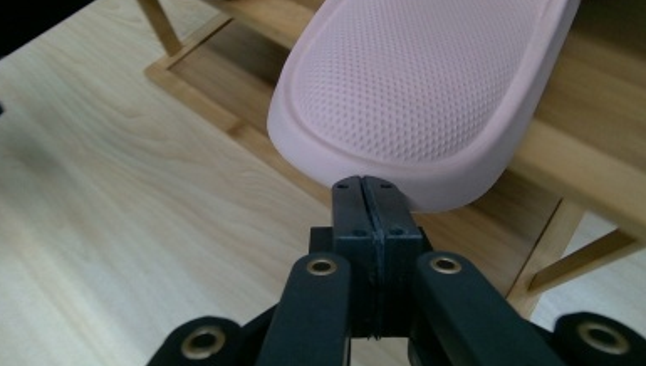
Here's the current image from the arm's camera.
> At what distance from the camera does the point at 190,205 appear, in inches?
13.9 inches
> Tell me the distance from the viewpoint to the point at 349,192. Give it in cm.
10.4 centimetres
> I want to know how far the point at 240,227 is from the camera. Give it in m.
0.339 metres
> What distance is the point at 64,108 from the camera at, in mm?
424 millimetres
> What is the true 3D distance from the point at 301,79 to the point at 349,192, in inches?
2.9 inches
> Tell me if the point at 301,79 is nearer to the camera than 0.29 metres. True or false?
true
